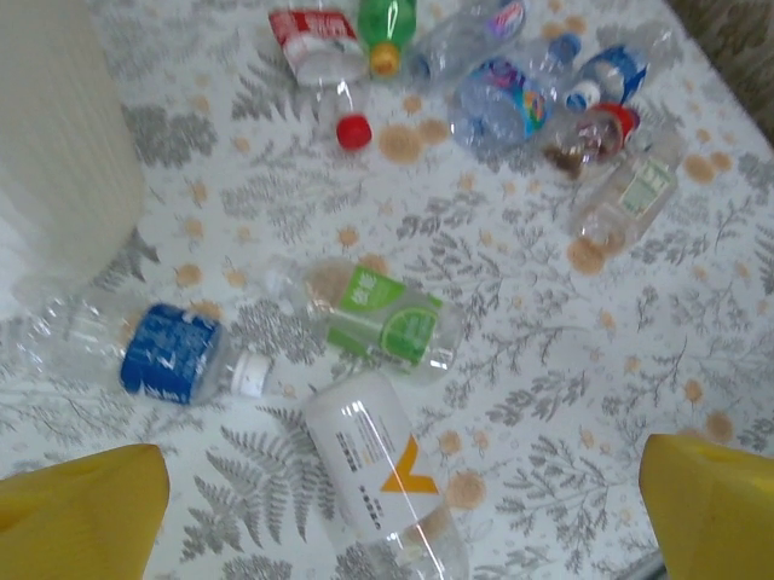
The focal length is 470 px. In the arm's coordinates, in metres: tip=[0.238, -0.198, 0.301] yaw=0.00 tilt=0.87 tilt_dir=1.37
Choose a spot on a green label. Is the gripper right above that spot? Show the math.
Green label: pixel (381, 317)
Where the gripper would land: (312, 481)
Error right in the picture ≈ 0.041 m
Error up in the picture ≈ 0.112 m
Picture right, in the arm's axes = (cos(yaw), sin(yaw)) = (cos(0.00), sin(0.00)) = (1.000, 0.000)
Picture up, in the arm's axes = (-sin(yaw), cos(yaw)) = (0.000, 1.000)
Move = error right · picture right + error up · picture up = 0.041 · (1.000, 0.000) + 0.112 · (0.000, 1.000) = (0.041, 0.112) m
Target = tip + move = (0.238, -0.198) + (0.041, 0.112) = (0.279, -0.086) m
Length of the move = √(0.041² + 0.112²) = 0.119 m
Lined up (within 0.02 m)? 0.119 ≥ 0.02, so no
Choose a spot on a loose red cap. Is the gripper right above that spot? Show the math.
Loose red cap: pixel (352, 133)
Where the gripper would land: (312, 481)
Error right in the picture ≈ 0.018 m
Error up in the picture ≈ 0.292 m
Picture right, in the arm's axes = (cos(yaw), sin(yaw)) = (cos(0.00), sin(0.00)) = (1.000, 0.000)
Picture up, in the arm's axes = (-sin(yaw), cos(yaw)) = (0.000, 1.000)
Move = error right · picture right + error up · picture up = 0.018 · (1.000, 0.000) + 0.292 · (0.000, 1.000) = (0.018, 0.292) m
Target = tip + move = (0.238, -0.198) + (0.018, 0.292) = (0.256, 0.094) m
Length of the move = √(0.018² + 0.292²) = 0.293 m
Lined up (within 0.02 m)? 0.293 ≥ 0.02, so no
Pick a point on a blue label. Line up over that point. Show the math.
Blue label: pixel (169, 353)
Where the gripper would land: (312, 481)
Error right in the picture ≈ -0.100 m
Error up in the picture ≈ 0.078 m
Picture right, in the arm's axes = (cos(yaw), sin(yaw)) = (cos(0.00), sin(0.00)) = (1.000, 0.000)
Picture up, in the arm's axes = (-sin(yaw), cos(yaw)) = (0.000, 1.000)
Move = error right · picture right + error up · picture up = -0.100 · (1.000, 0.000) + 0.078 · (0.000, 1.000) = (-0.100, 0.078) m
Target = tip + move = (0.238, -0.198) + (-0.100, 0.078) = (0.138, -0.120) m
Length of the move = √((-0.100)² + 0.078²) = 0.127 m
Already lined up (within 0.02 m)? 0.127 ≥ 0.02, so no
